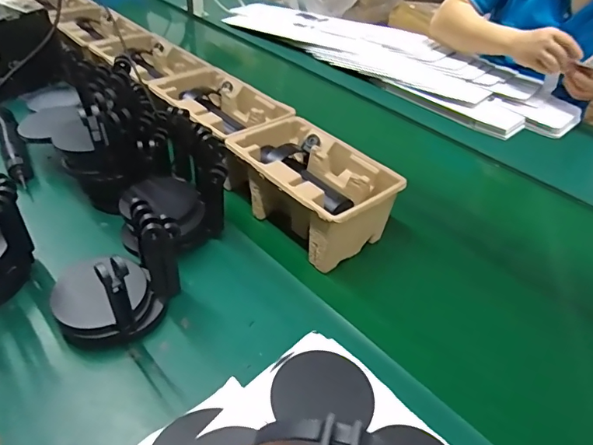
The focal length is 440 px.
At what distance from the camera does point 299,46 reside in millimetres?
1157

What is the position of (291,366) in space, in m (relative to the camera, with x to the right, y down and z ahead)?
(-0.005, 0.139, 0.431)

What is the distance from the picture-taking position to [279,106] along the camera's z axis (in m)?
0.732

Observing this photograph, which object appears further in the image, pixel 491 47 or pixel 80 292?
pixel 491 47

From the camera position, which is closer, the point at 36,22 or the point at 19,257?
the point at 19,257

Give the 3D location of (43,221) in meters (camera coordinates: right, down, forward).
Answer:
(-0.403, -0.002, 0.706)

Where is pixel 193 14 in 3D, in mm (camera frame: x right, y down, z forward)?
(-316, -635, 1352)

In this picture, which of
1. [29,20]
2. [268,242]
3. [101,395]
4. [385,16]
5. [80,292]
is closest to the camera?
[101,395]

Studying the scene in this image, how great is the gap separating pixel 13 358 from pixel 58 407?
3.30 inches

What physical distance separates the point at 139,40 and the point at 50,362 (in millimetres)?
665

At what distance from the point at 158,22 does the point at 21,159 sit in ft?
3.806

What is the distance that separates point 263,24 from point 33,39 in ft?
1.928

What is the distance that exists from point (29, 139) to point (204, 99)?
27.9cm

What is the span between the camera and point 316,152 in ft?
2.097

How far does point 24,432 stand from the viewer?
41.4 centimetres

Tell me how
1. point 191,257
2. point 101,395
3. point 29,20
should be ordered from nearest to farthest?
point 101,395 → point 191,257 → point 29,20

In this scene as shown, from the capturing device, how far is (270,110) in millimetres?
733

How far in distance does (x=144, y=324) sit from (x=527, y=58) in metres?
0.951

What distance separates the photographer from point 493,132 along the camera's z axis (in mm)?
915

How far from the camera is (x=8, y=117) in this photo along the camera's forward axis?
773 mm

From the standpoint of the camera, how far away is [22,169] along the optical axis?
678mm

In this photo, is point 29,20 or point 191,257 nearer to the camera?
point 191,257

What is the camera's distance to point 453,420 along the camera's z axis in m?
0.468
